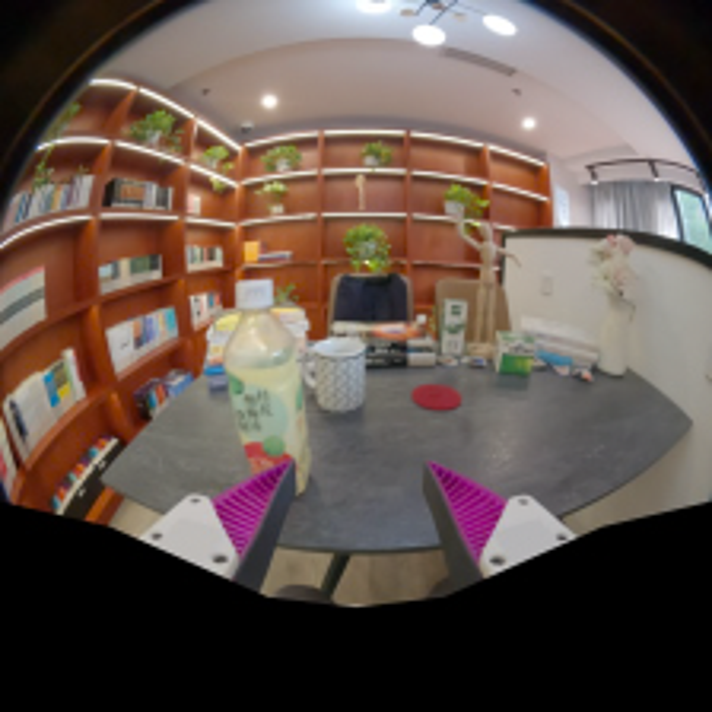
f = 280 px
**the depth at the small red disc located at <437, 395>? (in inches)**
approx. 18.1 inches

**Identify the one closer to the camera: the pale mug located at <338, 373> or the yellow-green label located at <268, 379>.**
the yellow-green label

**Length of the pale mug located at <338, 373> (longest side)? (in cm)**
approx. 11.6 centimeters

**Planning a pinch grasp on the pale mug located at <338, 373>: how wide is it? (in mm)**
approx. 76 millimeters

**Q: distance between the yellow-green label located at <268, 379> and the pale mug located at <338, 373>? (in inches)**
approx. 7.8 inches

